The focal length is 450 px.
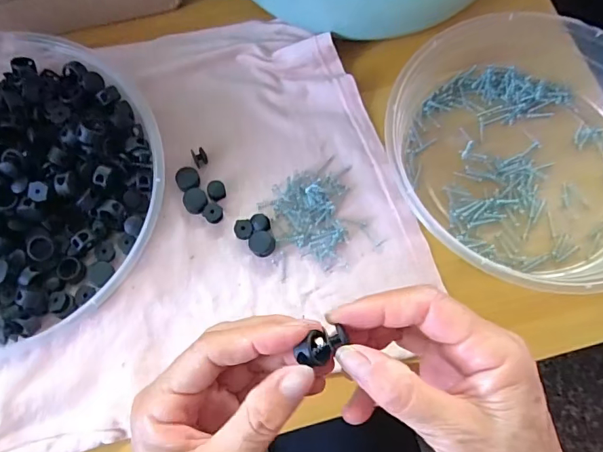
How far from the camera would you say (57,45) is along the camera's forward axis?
1.057 ft

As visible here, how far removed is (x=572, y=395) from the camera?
0.815 metres

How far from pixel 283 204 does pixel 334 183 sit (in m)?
0.042

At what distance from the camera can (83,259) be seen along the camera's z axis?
301 millimetres

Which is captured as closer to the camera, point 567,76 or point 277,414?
point 277,414

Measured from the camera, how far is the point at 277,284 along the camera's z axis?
308 millimetres

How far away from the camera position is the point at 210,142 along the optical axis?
336 millimetres

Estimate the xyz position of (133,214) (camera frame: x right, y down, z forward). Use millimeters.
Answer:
(-117, -8, 302)

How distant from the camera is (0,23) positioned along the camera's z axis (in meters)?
0.334

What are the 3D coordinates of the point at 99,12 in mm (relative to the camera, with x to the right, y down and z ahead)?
(-165, -173, 361)

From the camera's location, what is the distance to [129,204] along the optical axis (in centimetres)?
30.2

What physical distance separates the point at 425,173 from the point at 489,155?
0.159ft

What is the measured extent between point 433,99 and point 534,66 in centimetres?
8.5

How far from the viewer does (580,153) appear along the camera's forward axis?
356mm

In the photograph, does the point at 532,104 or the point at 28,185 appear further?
the point at 532,104

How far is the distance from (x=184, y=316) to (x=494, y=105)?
11.11 inches

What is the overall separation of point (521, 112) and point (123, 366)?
0.342 meters

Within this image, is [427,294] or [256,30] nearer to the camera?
[427,294]

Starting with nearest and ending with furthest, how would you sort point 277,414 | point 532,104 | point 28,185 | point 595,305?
1. point 277,414
2. point 28,185
3. point 595,305
4. point 532,104

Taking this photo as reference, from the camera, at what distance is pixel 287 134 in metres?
0.348

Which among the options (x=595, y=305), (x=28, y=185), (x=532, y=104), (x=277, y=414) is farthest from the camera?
(x=532, y=104)

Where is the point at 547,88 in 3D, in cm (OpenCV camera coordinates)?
(18.6, -10.4, 36.7)

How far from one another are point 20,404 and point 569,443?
85.8 centimetres
